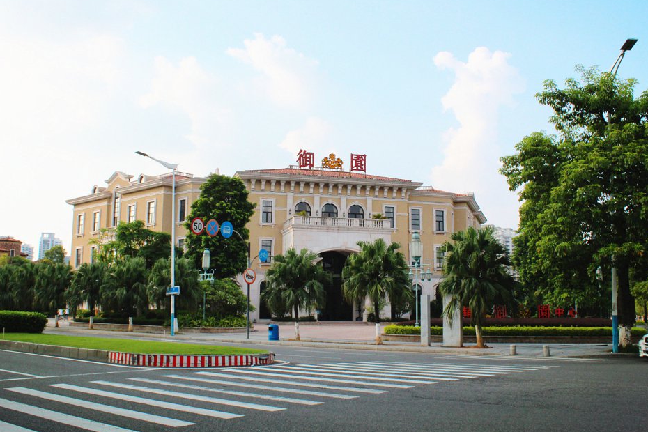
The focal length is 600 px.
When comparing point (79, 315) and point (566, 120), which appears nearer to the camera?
point (566, 120)

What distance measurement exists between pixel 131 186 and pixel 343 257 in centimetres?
2356

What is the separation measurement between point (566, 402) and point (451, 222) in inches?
2023

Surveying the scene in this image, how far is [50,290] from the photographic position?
147 ft

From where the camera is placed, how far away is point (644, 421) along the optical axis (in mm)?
7899

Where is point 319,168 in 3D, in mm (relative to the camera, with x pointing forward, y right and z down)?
(57909, -437, -4617)

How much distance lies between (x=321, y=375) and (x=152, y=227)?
47336mm

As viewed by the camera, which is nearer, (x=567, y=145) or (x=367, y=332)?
(x=567, y=145)

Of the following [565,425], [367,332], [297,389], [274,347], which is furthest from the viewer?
[367,332]

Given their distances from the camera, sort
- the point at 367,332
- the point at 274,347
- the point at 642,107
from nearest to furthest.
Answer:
the point at 642,107 → the point at 274,347 → the point at 367,332

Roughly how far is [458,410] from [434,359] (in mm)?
10404

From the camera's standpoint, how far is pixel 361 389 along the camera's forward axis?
1090 cm

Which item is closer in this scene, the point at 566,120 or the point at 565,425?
the point at 565,425

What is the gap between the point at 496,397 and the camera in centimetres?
1007

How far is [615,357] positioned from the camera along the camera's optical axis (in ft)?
67.0

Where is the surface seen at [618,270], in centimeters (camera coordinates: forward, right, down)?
(2182, 1070, 198)

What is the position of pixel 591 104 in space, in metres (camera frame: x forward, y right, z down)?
(21.61, 9.68, -4.03)

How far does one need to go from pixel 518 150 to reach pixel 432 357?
333 inches

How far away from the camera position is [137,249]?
51.0m

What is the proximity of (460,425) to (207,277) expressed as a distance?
35075 millimetres

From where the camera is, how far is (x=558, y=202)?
20.4 m

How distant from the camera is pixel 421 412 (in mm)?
8420

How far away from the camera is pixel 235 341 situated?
28306mm
